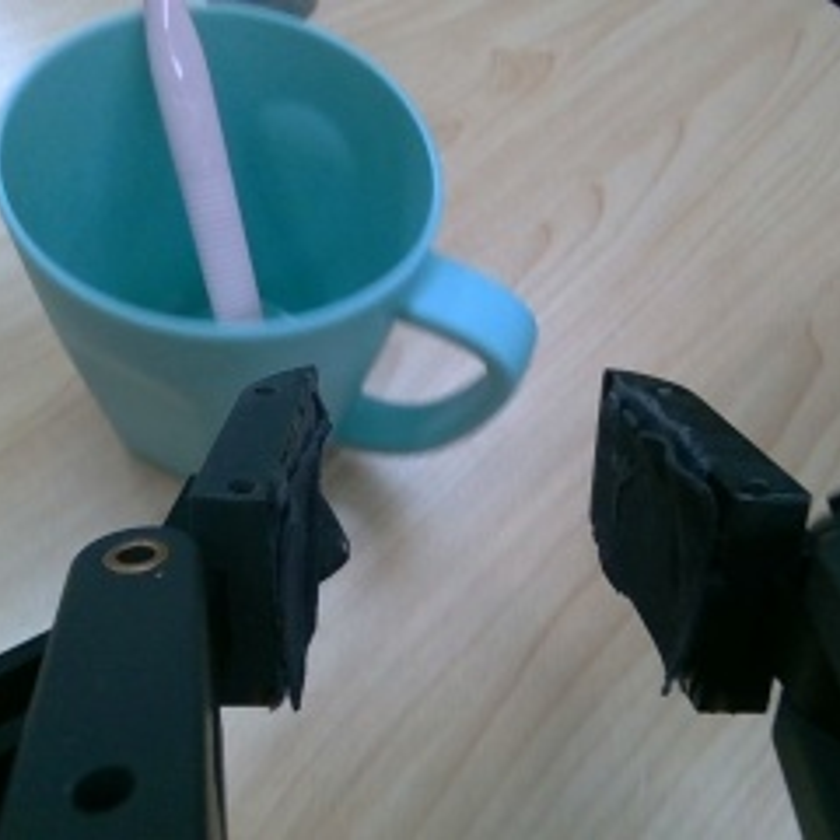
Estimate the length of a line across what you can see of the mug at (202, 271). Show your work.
Real size ≈ 9.0 cm
Endpoints: (65, 349), (431, 143)
Size in pixels = √((431 − 65)² + (349 − 143)²) = 420 px
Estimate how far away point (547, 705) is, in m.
0.214
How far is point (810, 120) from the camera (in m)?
0.351
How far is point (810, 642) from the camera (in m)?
0.072
